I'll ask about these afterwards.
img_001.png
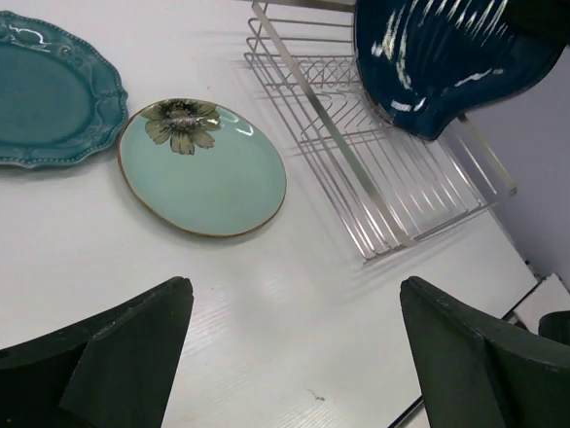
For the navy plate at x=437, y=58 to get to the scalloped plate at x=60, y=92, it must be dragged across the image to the left.
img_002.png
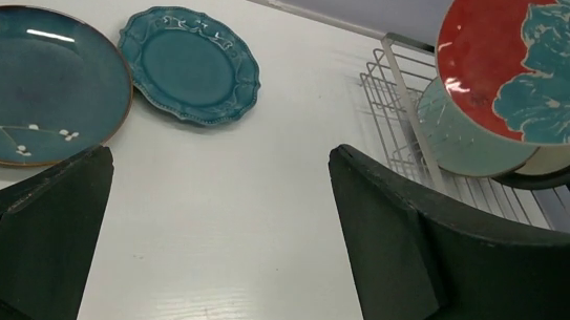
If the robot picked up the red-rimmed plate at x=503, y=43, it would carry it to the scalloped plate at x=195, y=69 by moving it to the left in the frame.
